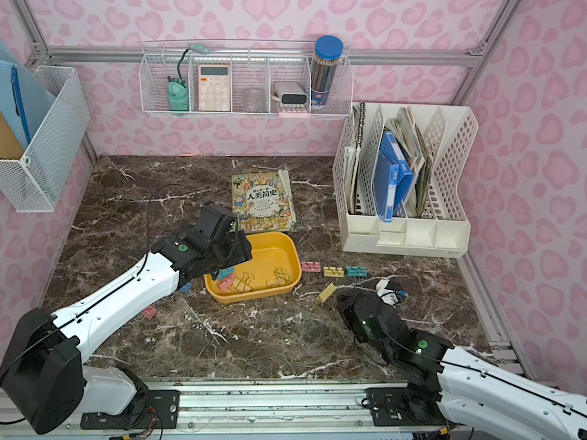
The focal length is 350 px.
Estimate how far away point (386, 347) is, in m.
0.632
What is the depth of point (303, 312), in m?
0.884
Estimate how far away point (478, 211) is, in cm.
102.6
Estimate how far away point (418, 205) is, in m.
1.010
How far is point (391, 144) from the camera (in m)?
0.943
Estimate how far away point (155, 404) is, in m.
0.753
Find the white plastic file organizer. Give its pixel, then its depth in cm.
(400, 168), 87.9 cm
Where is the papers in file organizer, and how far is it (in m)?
(406, 129), 0.939 m
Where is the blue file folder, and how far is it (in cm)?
(393, 175), 88.2 cm
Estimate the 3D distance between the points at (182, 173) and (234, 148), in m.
0.205
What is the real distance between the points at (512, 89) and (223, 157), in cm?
84.5
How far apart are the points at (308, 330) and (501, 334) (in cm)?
47.5
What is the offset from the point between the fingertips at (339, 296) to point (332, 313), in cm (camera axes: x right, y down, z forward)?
-0.9, 5.0, 2.4
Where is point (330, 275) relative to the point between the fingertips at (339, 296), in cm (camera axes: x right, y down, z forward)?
-0.2, -3.2, 7.5
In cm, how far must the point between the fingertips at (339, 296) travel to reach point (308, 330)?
11.0
